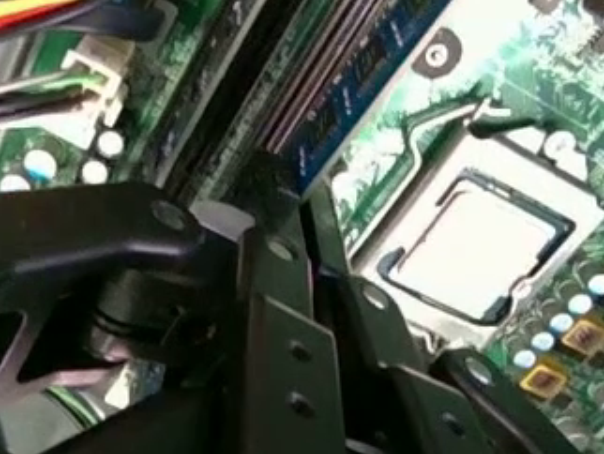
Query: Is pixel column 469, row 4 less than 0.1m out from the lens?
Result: no
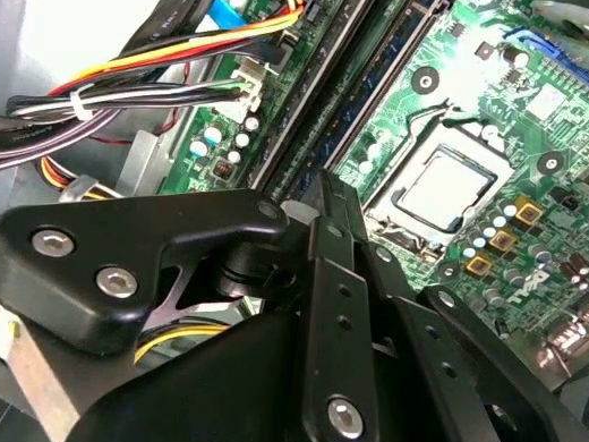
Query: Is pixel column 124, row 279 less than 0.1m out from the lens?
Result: yes
